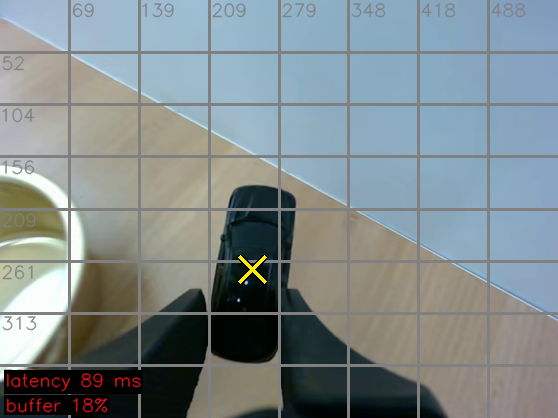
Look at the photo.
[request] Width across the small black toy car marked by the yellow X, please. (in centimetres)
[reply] I'd say 2.6 cm.
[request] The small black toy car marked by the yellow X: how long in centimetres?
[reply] That's around 6.6 cm.
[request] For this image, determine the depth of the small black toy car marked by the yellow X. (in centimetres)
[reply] 11.8 cm from the camera.
